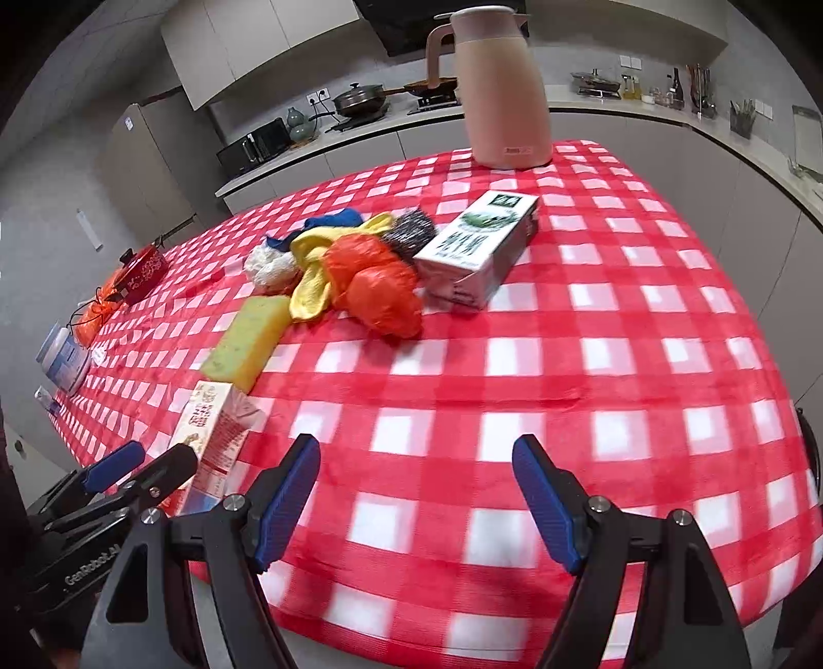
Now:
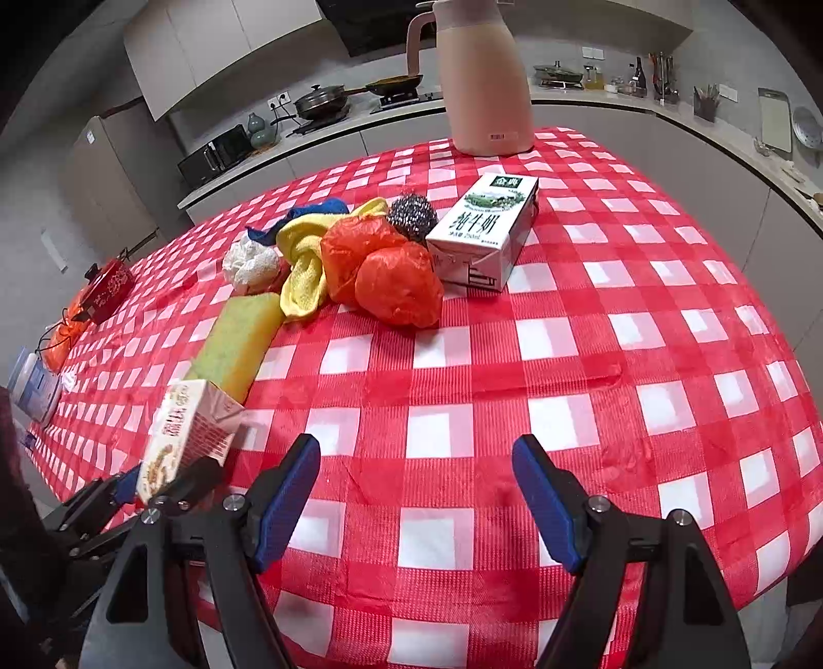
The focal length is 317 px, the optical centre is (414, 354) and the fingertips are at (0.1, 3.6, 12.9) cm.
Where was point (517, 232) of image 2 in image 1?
[506, 253]
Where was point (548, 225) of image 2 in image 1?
[543, 244]
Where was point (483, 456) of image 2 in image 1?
[439, 460]
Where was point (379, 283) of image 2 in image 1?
[364, 298]
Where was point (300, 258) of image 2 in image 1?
[309, 266]
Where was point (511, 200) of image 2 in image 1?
[503, 220]
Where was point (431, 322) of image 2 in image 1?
[411, 334]
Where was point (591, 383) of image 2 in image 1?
[547, 403]
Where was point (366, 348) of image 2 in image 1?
[355, 352]
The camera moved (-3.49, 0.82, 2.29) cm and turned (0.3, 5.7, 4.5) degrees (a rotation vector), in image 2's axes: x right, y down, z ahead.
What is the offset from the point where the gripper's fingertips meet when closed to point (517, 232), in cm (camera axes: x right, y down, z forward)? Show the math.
In image 1: (506, 253)
Lens distortion: too large to triangulate
Depth ≈ 21.1 cm
Right of the camera ≈ 7.6 cm
Down from the camera ≈ -8.9 cm
From the fingertips = (right, down, depth) - fingertips = (7.6, -8.9, 21.1) - (0.1, 3.6, 12.9) = (7.5, -12.5, 8.2) cm
Between the fingers? no
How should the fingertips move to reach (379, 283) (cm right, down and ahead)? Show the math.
In image 1: (364, 298)
Lens distortion: small
Corrected for the turn = (364, 298) rotated by (-0.3, -5.7, -4.5) degrees = (327, 304)
Parallax in x = 327 - 379 = -52 px
Pixels from centre = 327 - 414 = -87 px
Depth = (focal length · move right - pixels from centre · move ahead) / parallax = (317 · (-3.49) - (-87) · 2.29) / (-52) = (-1106.33 - (-199.23)) / (-52) = -907.1 / (-52) = 17.4 cm
Right of the camera = (x - centre x) · depth / focal length = (379 - 414) · 17.4 / 317 = -1.9 cm
Down from the camera = (y - centre y) · depth / focal length = (283 - 354) · 17.4 / 317 = -3.9 cm
From the fingertips = (right, down, depth) - fingertips = (-1.9, -3.9, 17.4) - (0.1, 3.6, 12.9) = (-2.0, -7.5, 4.5) cm
Between the fingers? no
